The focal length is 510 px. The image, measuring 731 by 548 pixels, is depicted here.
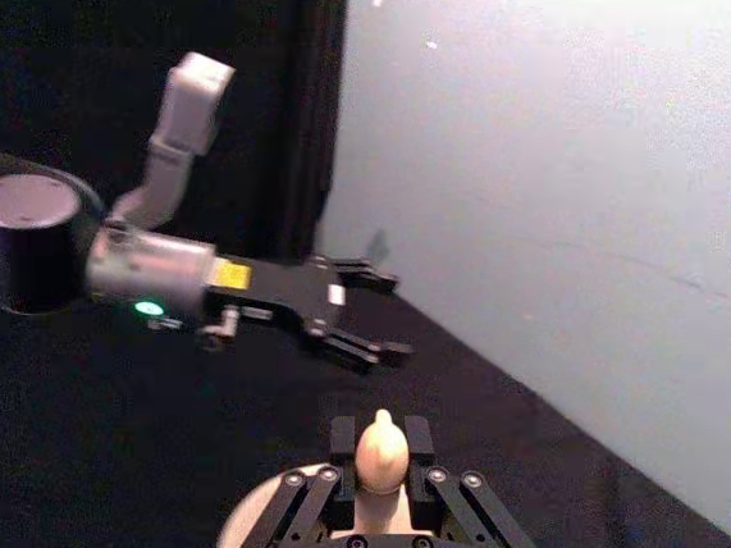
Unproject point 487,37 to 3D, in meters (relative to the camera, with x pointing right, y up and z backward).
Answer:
(0.152, 0.295, -0.629)

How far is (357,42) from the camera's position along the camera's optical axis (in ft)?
2.952

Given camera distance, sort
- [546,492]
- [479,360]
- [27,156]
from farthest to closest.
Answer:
1. [27,156]
2. [479,360]
3. [546,492]

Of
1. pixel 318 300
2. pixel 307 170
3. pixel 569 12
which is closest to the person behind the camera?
pixel 318 300

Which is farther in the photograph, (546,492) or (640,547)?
(546,492)

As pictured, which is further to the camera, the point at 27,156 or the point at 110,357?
the point at 27,156

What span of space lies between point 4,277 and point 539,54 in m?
0.549

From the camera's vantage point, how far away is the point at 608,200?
494 mm

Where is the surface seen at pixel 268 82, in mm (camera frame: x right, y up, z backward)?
(-182, 358, -936)

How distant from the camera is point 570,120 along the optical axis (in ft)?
1.734

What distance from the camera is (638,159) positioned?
1.535ft

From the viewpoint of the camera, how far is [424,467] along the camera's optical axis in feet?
0.472

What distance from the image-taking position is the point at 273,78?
3.079ft

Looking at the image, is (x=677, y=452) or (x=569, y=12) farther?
(x=569, y=12)

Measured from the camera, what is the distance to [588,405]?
0.517 meters

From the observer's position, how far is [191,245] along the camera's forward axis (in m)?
0.356

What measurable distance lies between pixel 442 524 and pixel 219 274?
26.9cm

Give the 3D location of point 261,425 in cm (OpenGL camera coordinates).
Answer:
(-9.0, -13.1, -43.2)

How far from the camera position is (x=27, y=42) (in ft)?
2.463

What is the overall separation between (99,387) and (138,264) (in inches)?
6.79

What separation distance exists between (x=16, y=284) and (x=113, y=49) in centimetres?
63.7

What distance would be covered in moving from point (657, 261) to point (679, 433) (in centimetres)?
15.1

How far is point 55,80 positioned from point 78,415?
626mm
